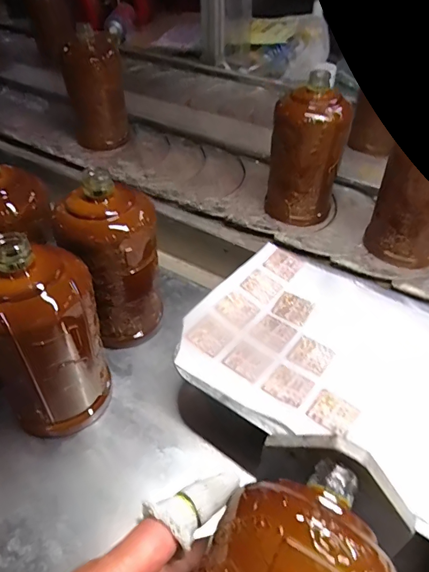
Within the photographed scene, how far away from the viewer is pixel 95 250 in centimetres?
36.2

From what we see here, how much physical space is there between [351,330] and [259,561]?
257 millimetres

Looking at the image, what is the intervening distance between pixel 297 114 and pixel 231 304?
0.847 ft

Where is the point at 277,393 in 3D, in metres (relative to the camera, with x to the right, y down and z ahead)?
(0.053, 0.090, 0.354)

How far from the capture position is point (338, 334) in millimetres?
402

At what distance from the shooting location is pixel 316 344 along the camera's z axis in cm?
39.6

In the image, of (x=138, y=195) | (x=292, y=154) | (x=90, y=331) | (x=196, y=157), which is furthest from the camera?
(x=196, y=157)

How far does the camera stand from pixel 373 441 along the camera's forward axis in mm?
327

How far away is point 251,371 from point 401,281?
23.5 cm

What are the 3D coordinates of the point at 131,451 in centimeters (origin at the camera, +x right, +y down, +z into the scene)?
(-7.2, 14.3, 36.5)

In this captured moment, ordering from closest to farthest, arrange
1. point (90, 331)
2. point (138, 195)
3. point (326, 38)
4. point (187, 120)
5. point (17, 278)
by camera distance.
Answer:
point (17, 278), point (90, 331), point (138, 195), point (187, 120), point (326, 38)

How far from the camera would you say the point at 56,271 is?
30.4 centimetres

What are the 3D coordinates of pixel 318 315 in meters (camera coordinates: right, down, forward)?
(0.104, 0.029, 0.422)

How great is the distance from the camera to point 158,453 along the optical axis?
367mm

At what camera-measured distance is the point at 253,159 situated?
2.318 feet

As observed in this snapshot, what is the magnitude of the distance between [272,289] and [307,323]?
0.053 m

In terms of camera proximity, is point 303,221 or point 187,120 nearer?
point 303,221

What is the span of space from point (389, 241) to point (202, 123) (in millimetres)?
464

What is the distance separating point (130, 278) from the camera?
0.392m

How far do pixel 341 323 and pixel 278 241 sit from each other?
16.5cm

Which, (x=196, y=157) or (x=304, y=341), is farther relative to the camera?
(x=196, y=157)

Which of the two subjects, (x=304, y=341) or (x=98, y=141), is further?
(x=98, y=141)

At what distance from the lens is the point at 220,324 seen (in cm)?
40.6
